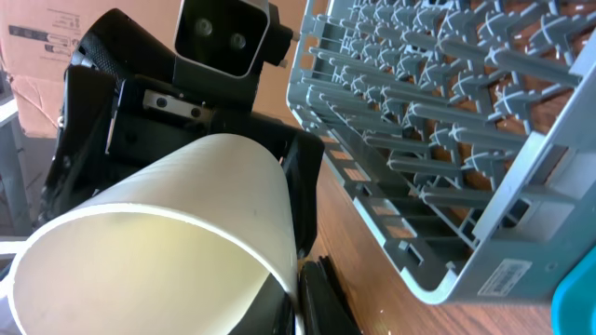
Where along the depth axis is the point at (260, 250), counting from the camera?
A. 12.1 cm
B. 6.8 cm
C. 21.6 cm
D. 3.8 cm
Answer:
B
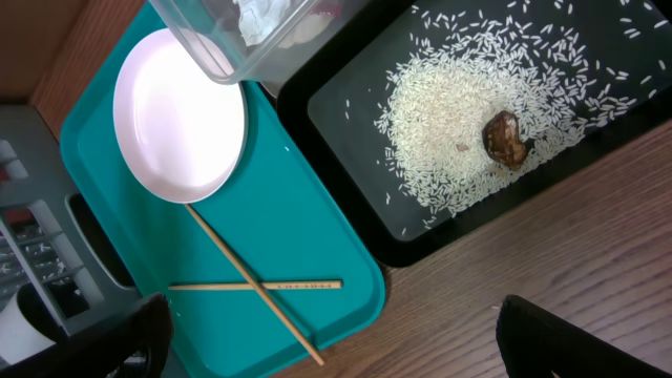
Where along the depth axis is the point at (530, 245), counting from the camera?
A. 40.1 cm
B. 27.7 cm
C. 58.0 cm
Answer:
B
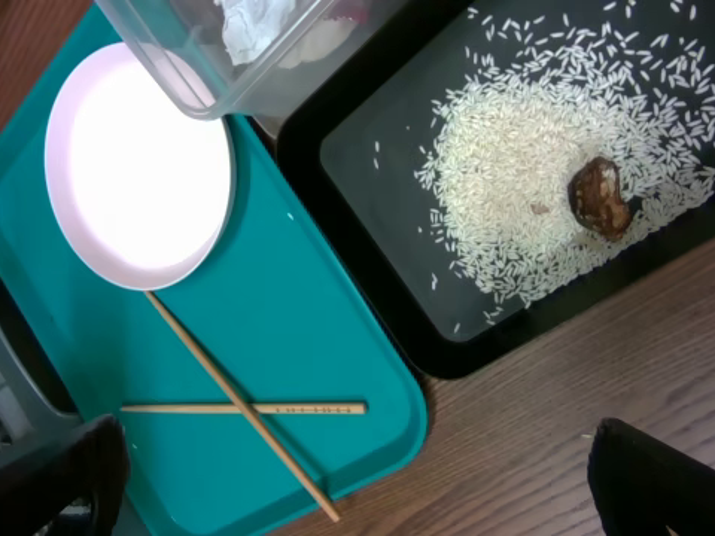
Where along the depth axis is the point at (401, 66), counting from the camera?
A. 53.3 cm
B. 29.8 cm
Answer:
B
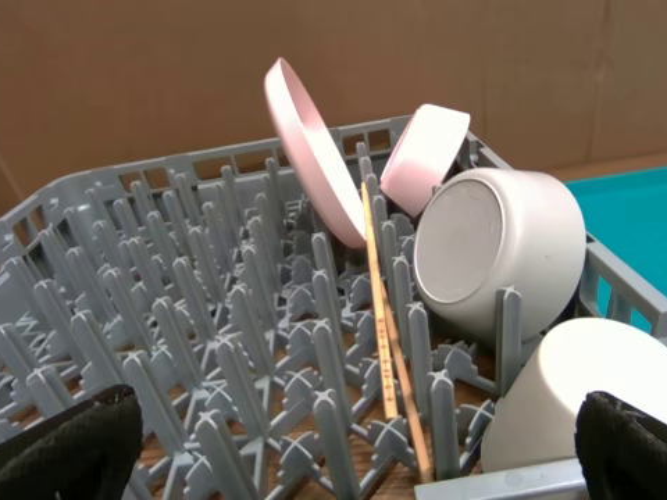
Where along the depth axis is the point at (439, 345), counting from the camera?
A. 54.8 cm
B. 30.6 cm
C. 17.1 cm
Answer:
B
